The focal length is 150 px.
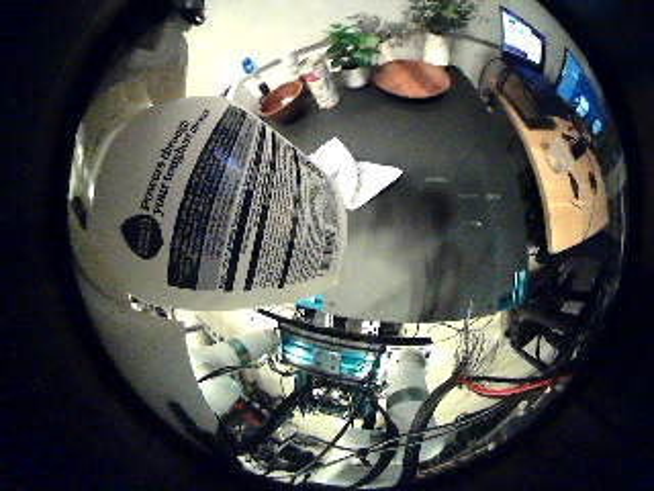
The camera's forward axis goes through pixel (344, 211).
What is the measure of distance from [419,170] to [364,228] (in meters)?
0.19

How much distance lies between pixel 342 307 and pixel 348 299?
0.03 m

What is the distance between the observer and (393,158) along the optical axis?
1.207 ft

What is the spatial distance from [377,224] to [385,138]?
0.23m

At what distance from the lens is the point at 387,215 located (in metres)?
0.34

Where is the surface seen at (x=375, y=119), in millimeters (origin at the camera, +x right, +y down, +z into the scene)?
(81, -261, 416)

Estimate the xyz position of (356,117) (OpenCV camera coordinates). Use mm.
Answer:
(27, -278, 435)

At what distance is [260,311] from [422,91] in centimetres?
90.1

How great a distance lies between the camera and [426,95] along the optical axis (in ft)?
1.15

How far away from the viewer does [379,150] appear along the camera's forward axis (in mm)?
384

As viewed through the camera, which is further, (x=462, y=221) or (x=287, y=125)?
(x=287, y=125)

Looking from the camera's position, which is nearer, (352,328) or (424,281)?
(424,281)

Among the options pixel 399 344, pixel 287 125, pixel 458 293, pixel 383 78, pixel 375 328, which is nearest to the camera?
pixel 458 293

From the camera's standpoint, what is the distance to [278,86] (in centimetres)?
47.1

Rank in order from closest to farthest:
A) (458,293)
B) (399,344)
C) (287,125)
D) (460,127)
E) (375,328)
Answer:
(458,293)
(399,344)
(460,127)
(375,328)
(287,125)

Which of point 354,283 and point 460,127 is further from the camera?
point 460,127

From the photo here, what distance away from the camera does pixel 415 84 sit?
1.233 feet

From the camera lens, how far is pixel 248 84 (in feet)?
1.97

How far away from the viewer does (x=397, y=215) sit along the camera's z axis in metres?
0.33

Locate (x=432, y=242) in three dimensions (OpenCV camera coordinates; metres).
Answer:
(0.179, 0.074, 0.296)

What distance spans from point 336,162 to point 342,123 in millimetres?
202

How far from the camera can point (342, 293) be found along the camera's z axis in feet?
1.03

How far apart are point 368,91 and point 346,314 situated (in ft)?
2.21
